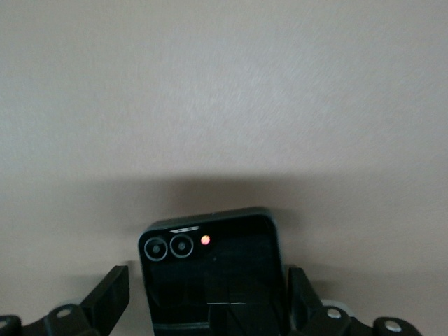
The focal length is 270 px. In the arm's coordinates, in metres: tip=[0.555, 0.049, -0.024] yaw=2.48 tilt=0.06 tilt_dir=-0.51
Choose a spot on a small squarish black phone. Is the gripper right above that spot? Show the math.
Small squarish black phone: pixel (210, 273)
Where the gripper would land: (209, 273)
Gap right in the picture ≈ 0.005 m
Gap up in the picture ≈ 0.015 m
Picture right, in the arm's axes = (cos(yaw), sin(yaw)) = (cos(2.48), sin(2.48)) = (-0.789, 0.614)
Picture up, in the arm's axes = (-sin(yaw), cos(yaw)) = (-0.614, -0.789)
Move = gap right × picture right + gap up × picture up = 0.005 × (-0.789, 0.614) + 0.015 × (-0.614, -0.789) = (-0.013, -0.009) m
Target = tip + move = (0.555, 0.049) + (-0.013, -0.009) = (0.542, 0.040) m
Length of the move = √((-0.013)² + (-0.009)²) = 0.016 m
Lined up (within 0.02 m)? 0.016 < 0.02, so yes
